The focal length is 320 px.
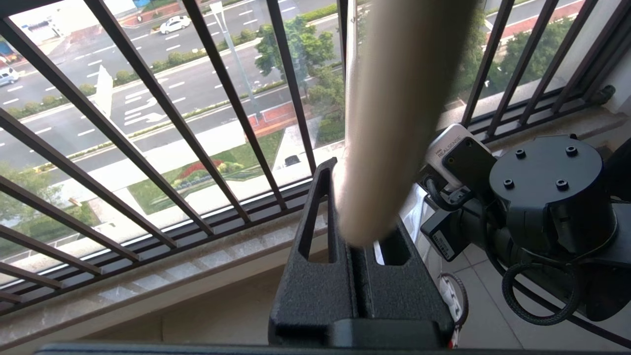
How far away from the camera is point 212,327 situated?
48.37 inches

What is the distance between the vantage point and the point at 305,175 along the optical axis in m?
1.188

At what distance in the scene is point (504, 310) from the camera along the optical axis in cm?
123.6

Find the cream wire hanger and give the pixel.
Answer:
[399,113]

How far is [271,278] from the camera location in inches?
50.05

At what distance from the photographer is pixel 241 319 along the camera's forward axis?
1235 millimetres

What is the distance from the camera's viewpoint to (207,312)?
4.091 feet
